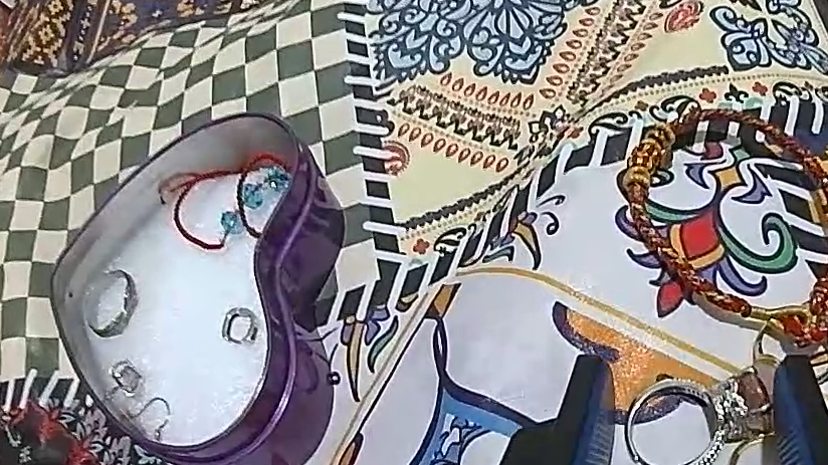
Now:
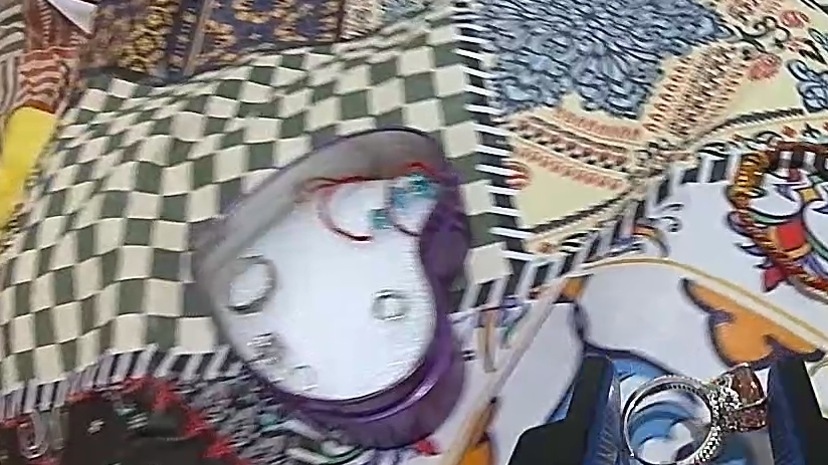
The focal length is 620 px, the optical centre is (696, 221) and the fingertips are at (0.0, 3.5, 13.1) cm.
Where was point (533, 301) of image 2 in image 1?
[401, 314]
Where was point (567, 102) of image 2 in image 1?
[456, 67]
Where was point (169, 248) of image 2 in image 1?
[47, 261]
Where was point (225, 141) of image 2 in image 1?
[104, 136]
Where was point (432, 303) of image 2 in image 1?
[280, 323]
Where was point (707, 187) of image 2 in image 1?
[598, 172]
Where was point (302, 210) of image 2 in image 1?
[163, 214]
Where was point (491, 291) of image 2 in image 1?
[360, 300]
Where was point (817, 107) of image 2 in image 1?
[746, 64]
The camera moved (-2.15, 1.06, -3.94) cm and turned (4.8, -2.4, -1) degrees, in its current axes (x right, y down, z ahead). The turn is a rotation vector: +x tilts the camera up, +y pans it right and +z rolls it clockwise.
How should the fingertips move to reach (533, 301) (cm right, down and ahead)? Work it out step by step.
Same point in image 1: (401, 314)
Lens distortion: too large to triangulate
Estimated depth ≈ 19.4 cm
Right of the camera ≈ -5.3 cm
Down from the camera ≈ 2.6 cm
From the fingertips = (right, down, depth) - fingertips = (-5.3, 2.6, 19.4) - (0.0, 3.5, 13.1) = (-5.3, -0.9, 6.3) cm
Between the fingers? no
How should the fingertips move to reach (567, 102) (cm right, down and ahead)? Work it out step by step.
Same point in image 1: (456, 67)
Lens distortion: too large to triangulate
Estimated depth ≈ 24.7 cm
Right of the camera ≈ -5.3 cm
Down from the camera ≈ -4.8 cm
From the fingertips = (right, down, depth) - fingertips = (-5.3, -4.8, 24.7) - (0.0, 3.5, 13.1) = (-5.3, -8.3, 11.6) cm
Between the fingers? no
